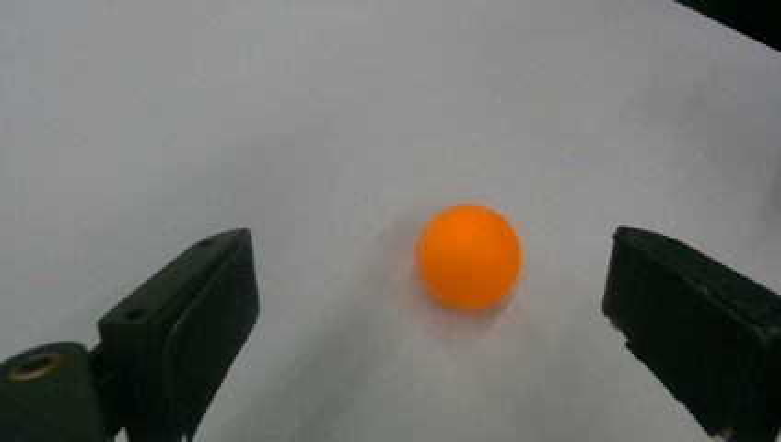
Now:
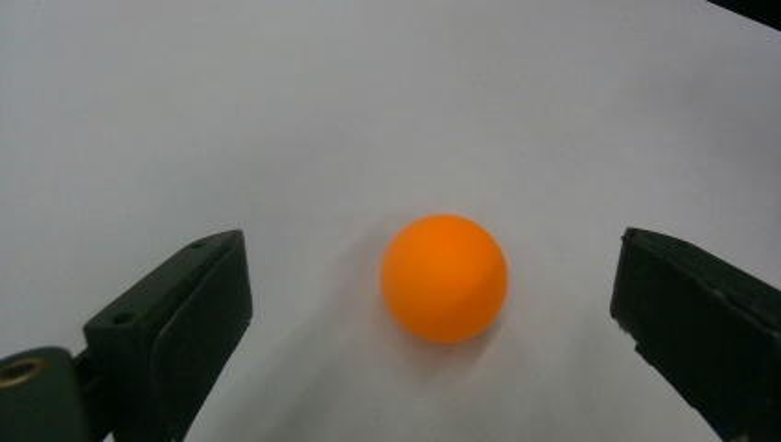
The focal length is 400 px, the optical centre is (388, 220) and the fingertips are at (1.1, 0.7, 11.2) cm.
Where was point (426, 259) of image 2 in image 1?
[454, 242]
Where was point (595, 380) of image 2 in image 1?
[590, 349]
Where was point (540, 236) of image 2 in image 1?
[548, 228]
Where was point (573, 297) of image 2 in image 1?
[574, 279]
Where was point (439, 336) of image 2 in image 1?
[461, 305]
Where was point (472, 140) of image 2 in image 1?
[489, 142]
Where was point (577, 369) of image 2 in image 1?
[575, 339]
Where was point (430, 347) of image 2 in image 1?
[451, 315]
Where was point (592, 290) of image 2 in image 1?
[591, 274]
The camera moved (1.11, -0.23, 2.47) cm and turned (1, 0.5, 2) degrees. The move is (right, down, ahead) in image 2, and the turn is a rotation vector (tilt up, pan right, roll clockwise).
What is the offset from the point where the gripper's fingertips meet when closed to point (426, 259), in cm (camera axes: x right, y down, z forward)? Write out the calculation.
In image 1: (454, 242)
Lens distortion: small
With the camera's turn undone = (454, 242) rotated by (-1, -0.5, -2) degrees = (451, 247)
Shift in x = 451 - 426 = 25 px
Pixels from centre = 451 - 388 = 63 px
Depth = (focal length * move right - pixels from centre * move ahead) / shift = (400 * 1.11 - 63 * 2.47) / 25 = (444 - 155.61) / 25 = 288.39 / 25 = 11.5 cm
Right of the camera = (x - centre x) * depth / focal length = (426 - 388) * 11.5 / 400 = 1.1 cm
Down from the camera = (y - centre y) * depth / focal length = (259 - 220) * 11.5 / 400 = 1.1 cm
Offset = (right, down, depth) - fingertips = (1.1, 1.1, 11.5) - (1.1, 0.7, 11.2) = (0.0, 0.4, 0.3) cm
Is that point where the fingertips would close? yes
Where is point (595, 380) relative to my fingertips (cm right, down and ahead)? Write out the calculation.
In image 1: (590, 349)
Lens distortion: small
With the camera's turn undone = (590, 349) rotated by (-1, -0.5, -2) degrees = (591, 349)
Shift in y = 349 - 380 = -31 px
Pixels from centre = 349 - 220 = 129 px
Depth = (focal length * move down - pixels from centre * move ahead) / shift = (400 * (-0.23) - 129 * 2.47) / (-31) = (-92 - 318.63) / (-31) = -410.63 / (-31) = 13.2 cm
Right of the camera = (x - centre x) * depth / focal length = (595 - 388) * 13.2 / 400 = 6.8 cm
Down from the camera = (y - centre y) * depth / focal length = (380 - 220) * 13.2 / 400 = 5.3 cm
Offset = (right, down, depth) - fingertips = (6.8, 5.3, 13.2) - (1.1, 0.7, 11.2) = (5.7, 4.6, 2.0) cm
Is that point where the fingertips would close? no
